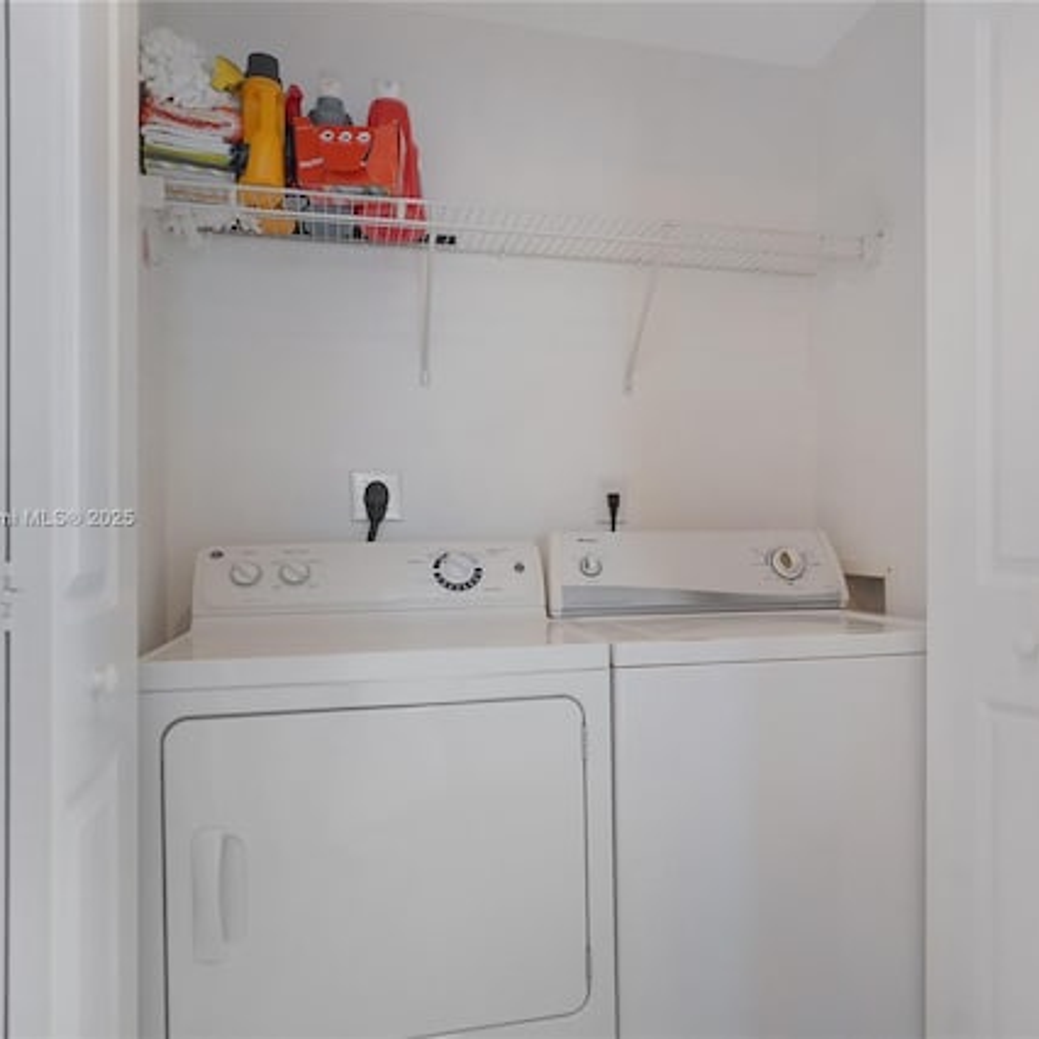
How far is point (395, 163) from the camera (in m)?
1.873
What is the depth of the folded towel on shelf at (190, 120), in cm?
165.2
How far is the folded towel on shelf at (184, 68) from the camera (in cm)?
161.6
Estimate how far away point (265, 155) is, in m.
1.721
